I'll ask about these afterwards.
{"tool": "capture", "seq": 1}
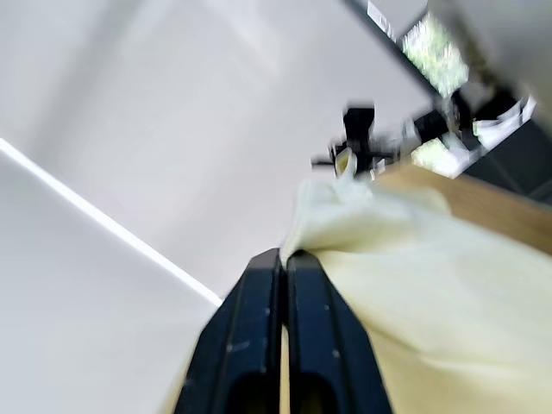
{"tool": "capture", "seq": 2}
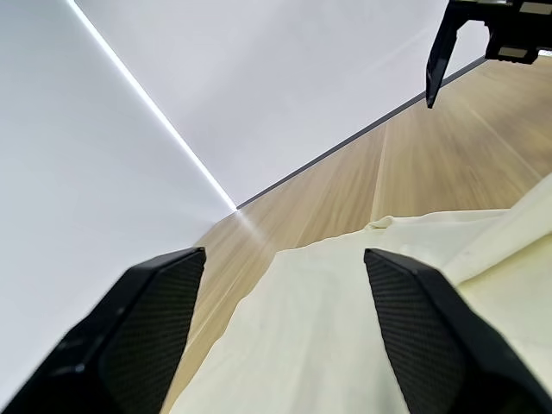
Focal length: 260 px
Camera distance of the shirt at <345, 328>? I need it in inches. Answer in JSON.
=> {"result_in": 9}
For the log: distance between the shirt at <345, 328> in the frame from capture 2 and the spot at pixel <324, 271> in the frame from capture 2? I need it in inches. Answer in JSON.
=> {"result_in": 3}
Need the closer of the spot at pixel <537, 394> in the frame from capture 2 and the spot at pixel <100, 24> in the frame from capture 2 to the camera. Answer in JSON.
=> {"result": "spot at pixel <537, 394> in the frame from capture 2"}
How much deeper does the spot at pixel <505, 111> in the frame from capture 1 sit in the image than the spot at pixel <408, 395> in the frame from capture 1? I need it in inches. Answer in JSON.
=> {"result_in": 12}
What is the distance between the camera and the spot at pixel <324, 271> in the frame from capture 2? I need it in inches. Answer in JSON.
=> {"result_in": 12}
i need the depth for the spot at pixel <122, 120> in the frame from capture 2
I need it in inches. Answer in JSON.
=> {"result_in": 30}
